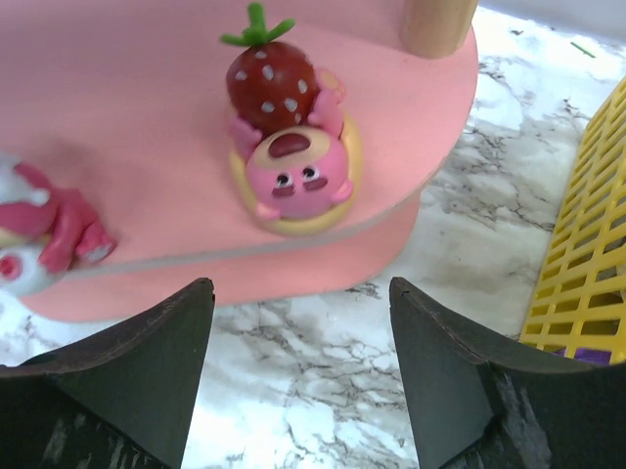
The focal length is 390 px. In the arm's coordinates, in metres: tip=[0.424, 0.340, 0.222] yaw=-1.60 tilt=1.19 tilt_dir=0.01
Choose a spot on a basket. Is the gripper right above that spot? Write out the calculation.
Basket: at (577, 313)
Spot straight below the gripper: (334, 328)
Offset right in the picture ≈ 0.146 m
Offset up in the picture ≈ -0.005 m, ignoring height (the point only appears above the landing spot because of the viewpoint)
Picture right, in the arm's axes = (cos(yaw), sin(yaw)) = (cos(-1.60), sin(-1.60)) = (-0.029, -1.000)
Picture up, in the arm's axes = (-sin(yaw), cos(yaw)) = (1.000, -0.029)
Move = offset right * picture right + offset up * picture up = 0.146 * (-0.029, -1.000) + (-0.005) * (1.000, -0.029) = (-0.009, -0.146) m
Target = tip + move = (0.424, 0.340) + (-0.009, -0.146) = (0.415, 0.194) m
Length of the move = sqrt((-0.009)^2 + (-0.146)^2) = 0.146 m
Lined up (within 0.02 m)? 0.146 >= 0.02, so no
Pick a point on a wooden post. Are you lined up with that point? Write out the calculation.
Wooden post: at (435, 24)
Spot straight below the gripper: (334, 328)
Offset right in the picture ≈ 0.060 m
Offset up in the picture ≈ 0.105 m
Picture right, in the arm's axes = (cos(yaw), sin(yaw)) = (cos(-1.60), sin(-1.60)) = (-0.029, -1.000)
Picture up, in the arm's axes = (-sin(yaw), cos(yaw)) = (1.000, -0.029)
Move = offset right * picture right + offset up * picture up = 0.060 * (-0.029, -1.000) + 0.105 * (1.000, -0.029) = (0.103, -0.063) m
Target = tip + move = (0.424, 0.340) + (0.103, -0.063) = (0.527, 0.277) m
Length of the move = sqrt(0.103^2 + (-0.063)^2) = 0.121 m
Lined up (within 0.02 m)? 0.121 >= 0.02, so no
